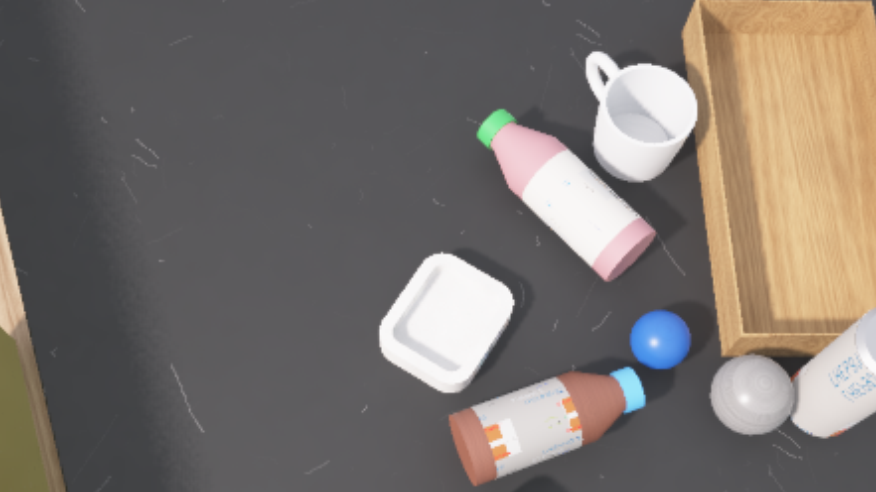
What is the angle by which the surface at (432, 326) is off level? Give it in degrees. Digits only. 0
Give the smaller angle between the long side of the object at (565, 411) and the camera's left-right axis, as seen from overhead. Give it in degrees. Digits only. 21
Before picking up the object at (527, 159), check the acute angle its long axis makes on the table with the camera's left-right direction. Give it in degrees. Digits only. 48
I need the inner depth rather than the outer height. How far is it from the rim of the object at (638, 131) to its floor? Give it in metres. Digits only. 0.06
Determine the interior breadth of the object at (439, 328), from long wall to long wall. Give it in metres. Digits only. 0.06
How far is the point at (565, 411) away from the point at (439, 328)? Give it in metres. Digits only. 0.12
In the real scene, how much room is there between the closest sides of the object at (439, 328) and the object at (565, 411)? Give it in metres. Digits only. 0.02
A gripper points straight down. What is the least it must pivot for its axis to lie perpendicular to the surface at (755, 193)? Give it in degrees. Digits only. 0
